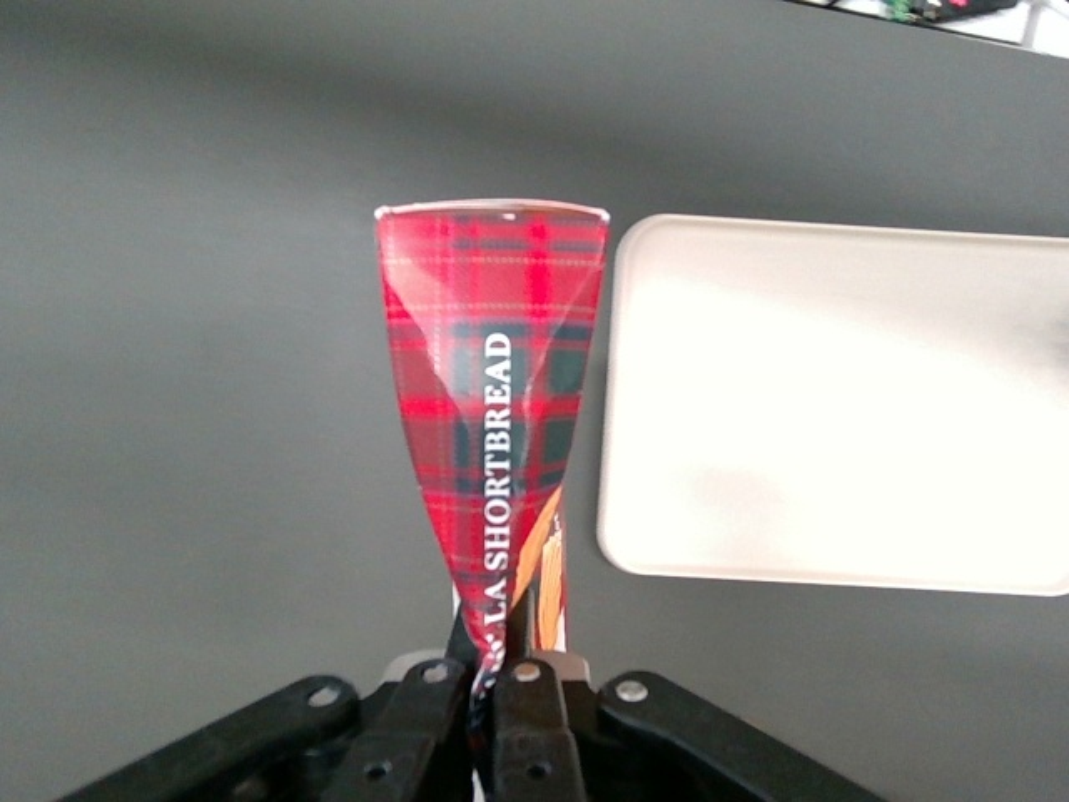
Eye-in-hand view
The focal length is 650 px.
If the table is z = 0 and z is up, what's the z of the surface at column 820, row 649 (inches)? 0.0 inches.
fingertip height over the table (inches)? 12.9 inches.
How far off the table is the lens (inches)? 19.0 inches.
